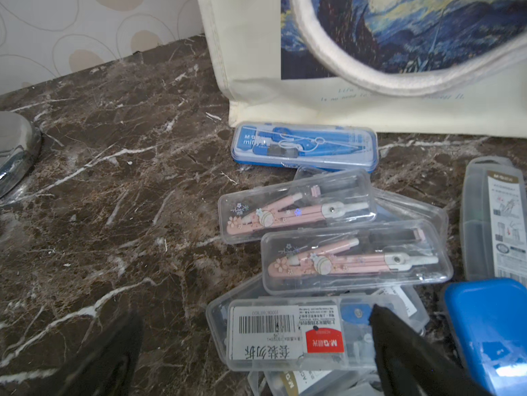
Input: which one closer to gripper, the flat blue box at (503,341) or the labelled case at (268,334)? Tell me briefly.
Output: My pick is the labelled case.
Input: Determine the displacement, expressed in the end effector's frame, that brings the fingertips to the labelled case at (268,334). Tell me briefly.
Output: Go 8 mm right, 63 mm down and 35 mm forward.
